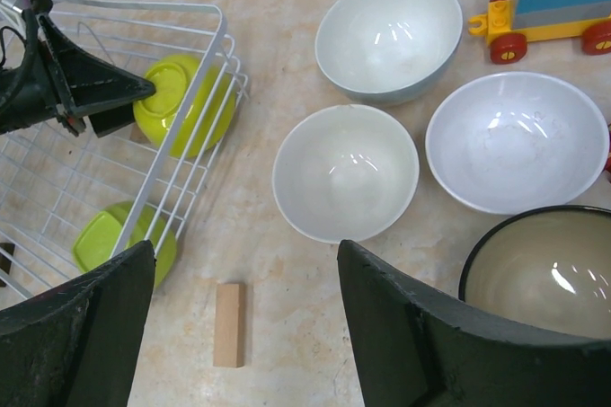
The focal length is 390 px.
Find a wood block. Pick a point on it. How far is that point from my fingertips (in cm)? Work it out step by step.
Where the fingertips would meet: pixel (246, 247), depth ≈ 14.9 cm
Wood block: pixel (231, 292), depth ≈ 37.1 cm
Ahead = object depth - fingertip depth = 37.1 - 14.9 = 22.2 cm
Right of the fingertips ≈ -2.0 cm
Down from the fingertips ≈ 7.3 cm
Straight-line distance = sqrt(ahead^2 + right^2 + down^2) = sqrt(22.2^2 + (-2.0)^2 + 7.3^2) = 23.5 cm
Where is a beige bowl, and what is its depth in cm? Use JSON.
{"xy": [551, 267], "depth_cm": 28.6}
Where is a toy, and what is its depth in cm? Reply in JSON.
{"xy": [535, 6], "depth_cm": 29.4}
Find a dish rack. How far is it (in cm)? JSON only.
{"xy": [42, 177], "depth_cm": 55.7}
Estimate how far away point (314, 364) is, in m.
0.34
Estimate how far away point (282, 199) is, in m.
0.33
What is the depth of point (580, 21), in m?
0.30
